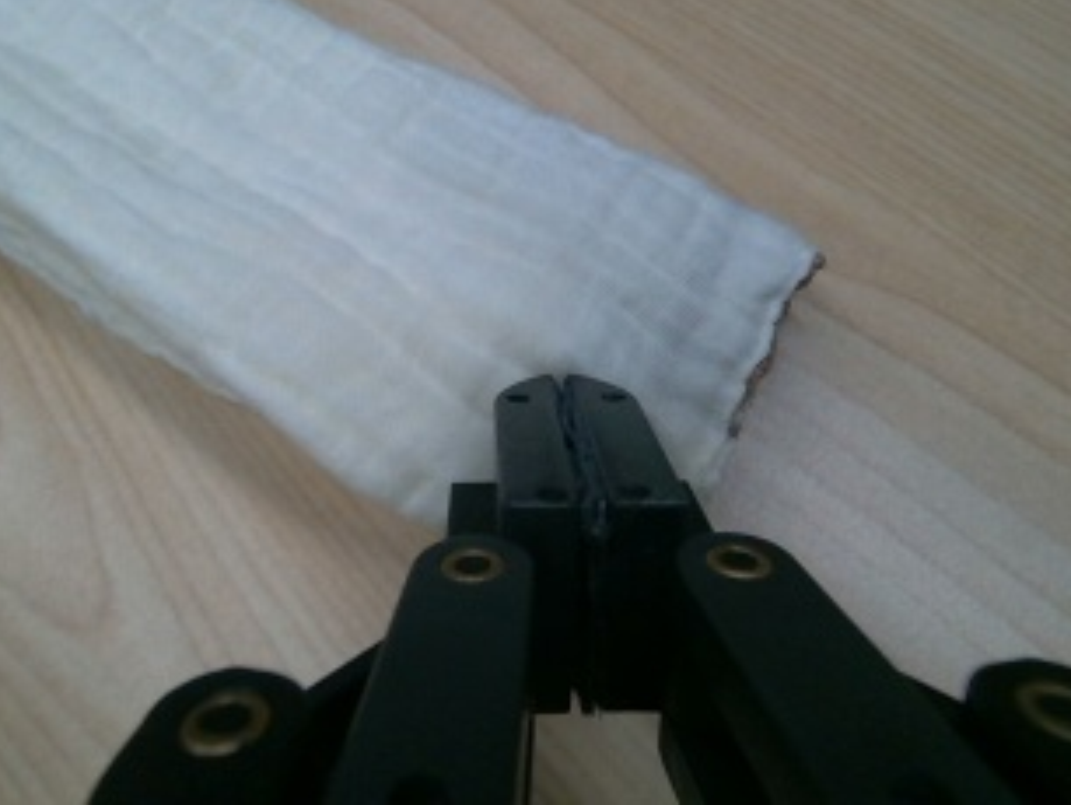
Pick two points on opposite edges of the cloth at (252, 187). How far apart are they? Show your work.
Real size ≈ 6.8 cm
Endpoints: (173, 363), (327, 21)
Size in pixels = √((327 − 173)² + (363 − 21)²) = 375 px
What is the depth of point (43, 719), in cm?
10.7
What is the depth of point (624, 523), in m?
0.073
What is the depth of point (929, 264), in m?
0.129
